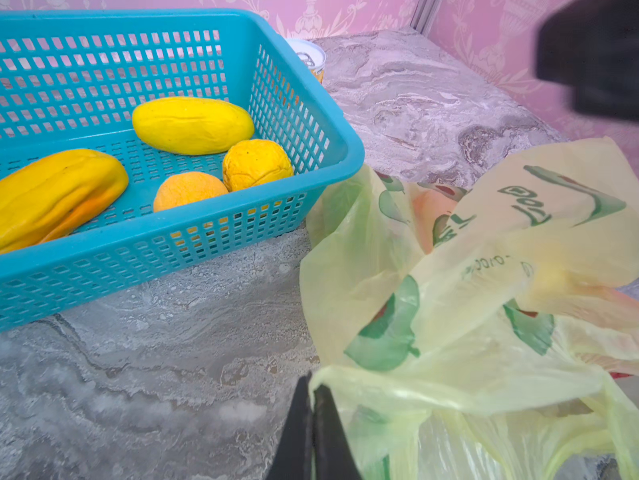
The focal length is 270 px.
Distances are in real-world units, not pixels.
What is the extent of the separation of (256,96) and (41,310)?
0.924ft

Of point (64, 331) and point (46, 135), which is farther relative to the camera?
point (46, 135)

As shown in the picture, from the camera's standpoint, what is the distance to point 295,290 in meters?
0.253

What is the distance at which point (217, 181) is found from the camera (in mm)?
234

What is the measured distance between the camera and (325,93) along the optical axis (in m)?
0.242

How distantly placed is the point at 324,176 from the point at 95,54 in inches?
10.94

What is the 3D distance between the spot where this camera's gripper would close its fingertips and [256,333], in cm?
14.4

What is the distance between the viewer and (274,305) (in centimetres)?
24.2

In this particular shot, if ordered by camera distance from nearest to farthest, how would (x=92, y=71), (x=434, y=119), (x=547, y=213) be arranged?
(x=547, y=213)
(x=92, y=71)
(x=434, y=119)

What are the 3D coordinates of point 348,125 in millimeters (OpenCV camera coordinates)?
(24, -89, 223)

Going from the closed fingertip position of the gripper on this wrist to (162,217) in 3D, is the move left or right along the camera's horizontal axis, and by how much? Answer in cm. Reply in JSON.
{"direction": "left", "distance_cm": 8.5}

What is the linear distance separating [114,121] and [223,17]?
0.167 meters

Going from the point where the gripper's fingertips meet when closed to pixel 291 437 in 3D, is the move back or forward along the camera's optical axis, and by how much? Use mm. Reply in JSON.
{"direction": "back", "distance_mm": 27}

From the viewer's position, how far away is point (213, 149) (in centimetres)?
30.4

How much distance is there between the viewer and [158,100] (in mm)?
270

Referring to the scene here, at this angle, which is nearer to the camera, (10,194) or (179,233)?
(179,233)

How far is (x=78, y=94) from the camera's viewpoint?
10.88 inches

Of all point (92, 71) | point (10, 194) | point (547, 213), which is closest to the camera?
point (547, 213)

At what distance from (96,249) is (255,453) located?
6.25 inches

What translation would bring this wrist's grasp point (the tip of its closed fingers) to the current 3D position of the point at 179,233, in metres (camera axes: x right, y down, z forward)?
(-0.092, -0.054, 0.085)

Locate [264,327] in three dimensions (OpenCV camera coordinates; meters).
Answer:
(-0.047, 0.070, 0.231)

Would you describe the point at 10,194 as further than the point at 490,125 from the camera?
No

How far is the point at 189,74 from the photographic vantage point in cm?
31.4

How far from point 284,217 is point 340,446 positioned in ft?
0.628

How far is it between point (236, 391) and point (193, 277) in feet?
0.326

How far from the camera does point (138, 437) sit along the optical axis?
0.180m

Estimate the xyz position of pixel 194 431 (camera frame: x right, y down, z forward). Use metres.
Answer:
(-0.087, 0.124, 0.187)
